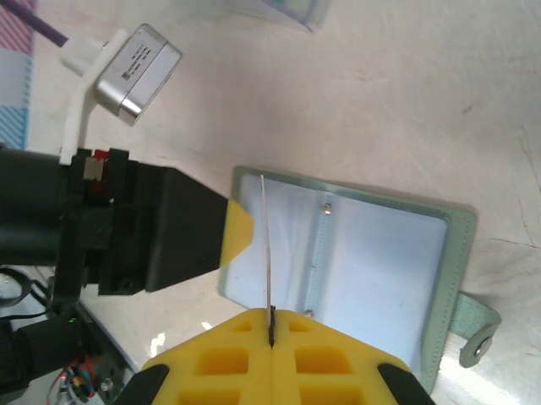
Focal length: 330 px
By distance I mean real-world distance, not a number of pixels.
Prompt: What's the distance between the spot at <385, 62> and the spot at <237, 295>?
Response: 7.5 inches

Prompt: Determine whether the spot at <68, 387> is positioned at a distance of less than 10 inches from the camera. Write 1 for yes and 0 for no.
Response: 0

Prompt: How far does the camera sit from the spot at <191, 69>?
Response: 10.9 inches

